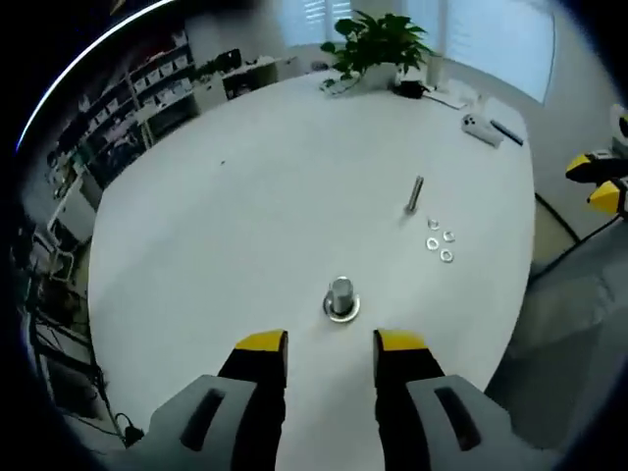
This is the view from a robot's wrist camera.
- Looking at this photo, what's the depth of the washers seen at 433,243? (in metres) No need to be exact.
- It's roughly 0.25 metres from the lens.
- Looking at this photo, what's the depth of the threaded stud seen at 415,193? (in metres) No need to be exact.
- It's roughly 0.25 metres from the lens.
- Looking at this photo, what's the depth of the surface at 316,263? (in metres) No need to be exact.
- It's roughly 0.25 metres from the lens.
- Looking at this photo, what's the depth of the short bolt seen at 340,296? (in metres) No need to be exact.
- It's roughly 0.16 metres from the lens.
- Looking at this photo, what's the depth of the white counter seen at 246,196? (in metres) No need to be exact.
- It's roughly 0.32 metres from the lens.
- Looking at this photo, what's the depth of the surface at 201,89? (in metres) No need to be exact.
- It's roughly 1.77 metres from the lens.
